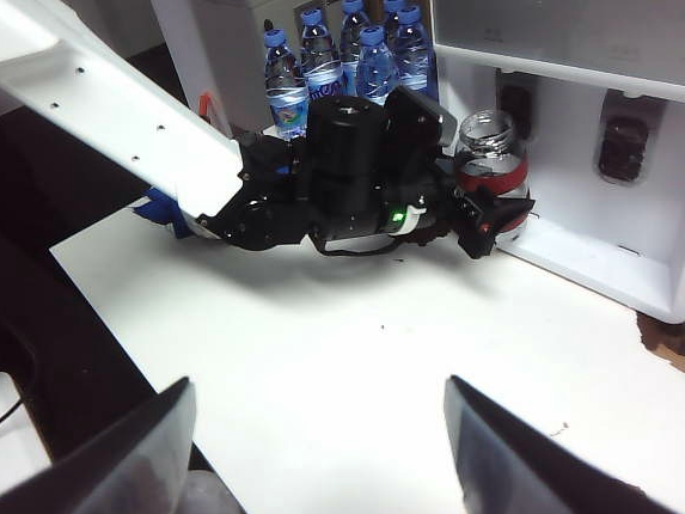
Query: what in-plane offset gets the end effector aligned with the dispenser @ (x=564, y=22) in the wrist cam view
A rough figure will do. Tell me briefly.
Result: Shift it 0.18 meters right and 0.02 meters up.
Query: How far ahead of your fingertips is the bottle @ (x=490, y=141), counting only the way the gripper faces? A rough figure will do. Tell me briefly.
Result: About 0.39 meters, forward only.
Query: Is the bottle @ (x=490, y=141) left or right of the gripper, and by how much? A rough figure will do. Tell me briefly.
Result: It's 0.16 meters right.
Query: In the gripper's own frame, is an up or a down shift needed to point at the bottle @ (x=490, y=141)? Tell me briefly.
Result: Move the gripper down.
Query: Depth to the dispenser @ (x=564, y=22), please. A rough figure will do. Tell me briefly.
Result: Somewhere near 0.39 meters.
